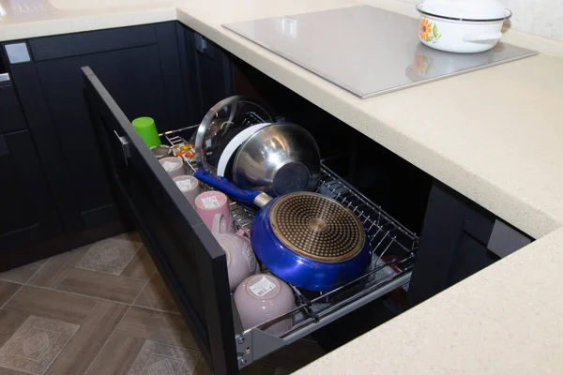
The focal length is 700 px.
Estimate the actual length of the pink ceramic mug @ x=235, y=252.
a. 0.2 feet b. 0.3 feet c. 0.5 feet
c
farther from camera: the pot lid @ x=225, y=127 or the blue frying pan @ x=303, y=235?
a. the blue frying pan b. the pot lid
b
